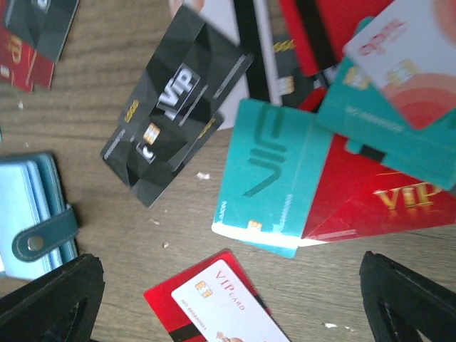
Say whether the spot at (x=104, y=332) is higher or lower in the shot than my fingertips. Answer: In the shot, the spot at (x=104, y=332) appears lower than the fingertips.
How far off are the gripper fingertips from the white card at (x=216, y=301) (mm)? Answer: The gap is 113 millimeters.
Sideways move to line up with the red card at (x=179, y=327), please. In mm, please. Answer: Roughly 38 millimeters to the left for the red card at (x=179, y=327).
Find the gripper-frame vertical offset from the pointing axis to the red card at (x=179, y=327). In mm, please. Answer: Looks like 123 millimeters down.
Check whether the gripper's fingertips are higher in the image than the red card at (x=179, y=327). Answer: Yes.
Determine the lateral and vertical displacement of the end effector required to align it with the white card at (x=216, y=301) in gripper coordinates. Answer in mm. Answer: The sideways and vertical offset from the gripper's axis to the white card at (x=216, y=301) is 10 millimeters to the left and 92 millimeters down.
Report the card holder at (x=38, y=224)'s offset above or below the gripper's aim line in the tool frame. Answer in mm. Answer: For the arm to point straight at the card holder at (x=38, y=224), its up/down shift in the gripper's own frame is 38 millimeters down.
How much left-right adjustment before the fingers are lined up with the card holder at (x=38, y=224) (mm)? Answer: That's 127 millimeters to the left.
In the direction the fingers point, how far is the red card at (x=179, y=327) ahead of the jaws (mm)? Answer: Around 66 millimeters forward.
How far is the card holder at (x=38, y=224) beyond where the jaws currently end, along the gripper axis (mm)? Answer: Approx. 77 millimeters.
